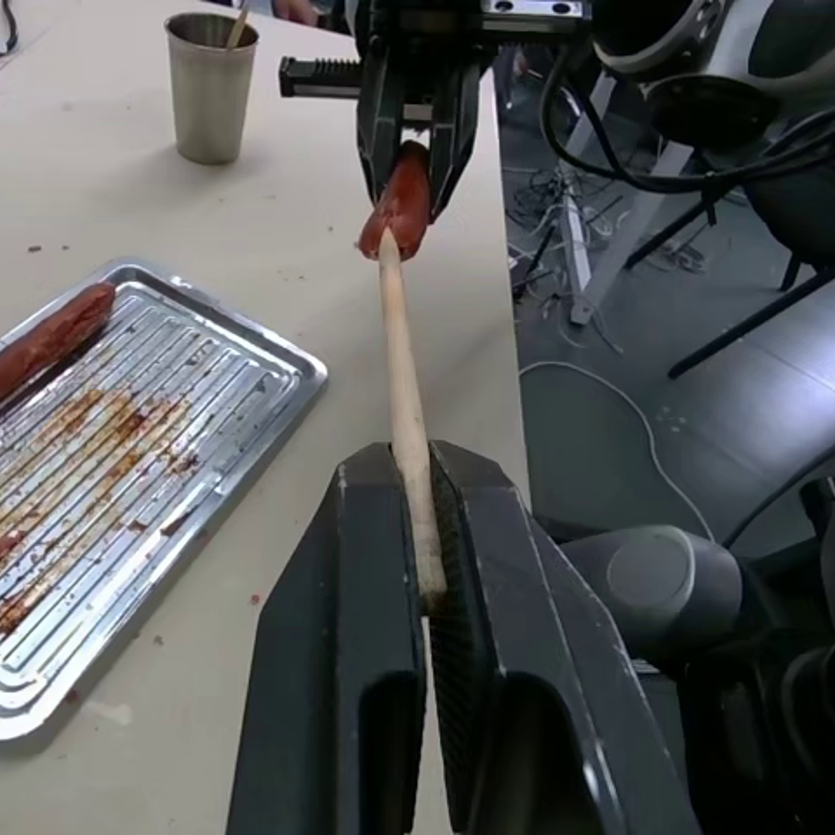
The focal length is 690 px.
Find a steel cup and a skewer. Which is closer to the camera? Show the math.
Steel cup: pixel (213, 87), depth ≈ 43.6 cm
Skewer: pixel (400, 383), depth ≈ 11.6 cm
Compare the depths: 11.6 < 43.6
Answer: skewer
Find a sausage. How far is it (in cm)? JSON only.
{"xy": [397, 193], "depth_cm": 22.7}
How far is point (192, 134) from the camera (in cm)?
46.5
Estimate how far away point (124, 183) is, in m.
0.46
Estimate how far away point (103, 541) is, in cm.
27.6
